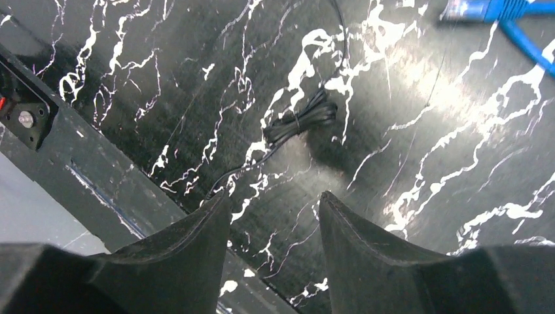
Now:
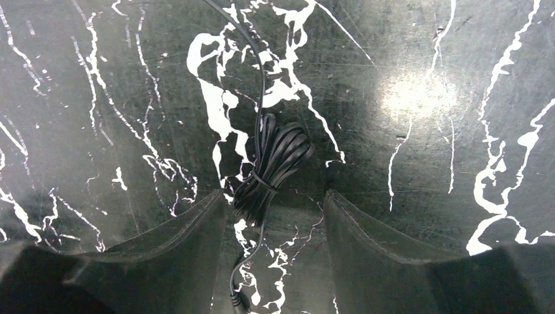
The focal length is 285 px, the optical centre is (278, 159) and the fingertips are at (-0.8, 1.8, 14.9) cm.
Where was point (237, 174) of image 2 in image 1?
[280, 112]
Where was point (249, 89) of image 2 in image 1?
[323, 72]
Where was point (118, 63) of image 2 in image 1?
[268, 13]
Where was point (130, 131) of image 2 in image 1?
[241, 49]
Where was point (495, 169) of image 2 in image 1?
[412, 195]
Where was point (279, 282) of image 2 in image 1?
[247, 200]
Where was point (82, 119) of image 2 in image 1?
[220, 24]
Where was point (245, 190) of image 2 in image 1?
[277, 124]
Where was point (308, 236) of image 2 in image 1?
[290, 177]
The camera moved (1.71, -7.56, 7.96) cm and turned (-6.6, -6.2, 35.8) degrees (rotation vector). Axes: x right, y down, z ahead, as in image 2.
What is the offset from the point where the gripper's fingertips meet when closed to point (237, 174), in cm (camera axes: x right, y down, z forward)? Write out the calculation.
Same point in image 1: (280, 112)
Lens distortion: small
Without the rotation = (280, 112) rotated by (6.6, 6.2, -35.8) degrees = (271, 78)
Shift in y = 78 - 174 = -96 px
Pixels from centre = 78 - 159 = -81 px
Depth = (focal length * move down - pixels from centre * move ahead) / shift = (285 * (-7.56) - (-81) * 7.96) / (-96) = (-2154.6 - (-644.76)) / (-96) = -1509.84 / (-96) = 15.7 cm
Right of the camera = (x - centre x) * depth / focal length = (237 - 278) * 15.7 / 285 = -2.3 cm
Down from the camera = (y - centre y) * depth / focal length = (174 - 159) * 15.7 / 285 = 0.8 cm
Offset = (right, down, depth) - fingertips = (-2.3, 0.8, 15.7) - (-0.8, 1.8, 14.9) = (-1.5, -1.0, 0.8) cm
Between the fingers? maybe
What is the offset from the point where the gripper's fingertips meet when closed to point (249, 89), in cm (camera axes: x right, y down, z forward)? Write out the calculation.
Same point in image 1: (323, 72)
Lens distortion: small
Without the rotation = (323, 72) rotated by (6.6, 6.2, -35.8) degrees = (282, 15)
Shift in y = 15 - 89 = -74 px
Pixels from centre = 15 - 159 = -144 px
Depth = (focal length * move down - pixels from centre * move ahead) / shift = (285 * (-7.56) - (-144) * 7.96) / (-74) = (-2154.6 - (-1146.24)) / (-74) = -1008.36 / (-74) = 13.6 cm
Right of the camera = (x - centre x) * depth / focal length = (249 - 278) * 13.6 / 285 = -1.4 cm
Down from the camera = (y - centre y) * depth / focal length = (89 - 159) * 13.6 / 285 = -3.3 cm
Offset = (right, down, depth) - fingertips = (-1.4, -3.3, 13.6) - (-0.8, 1.8, 14.9) = (-0.6, -5.1, -1.3) cm
Between the fingers? no
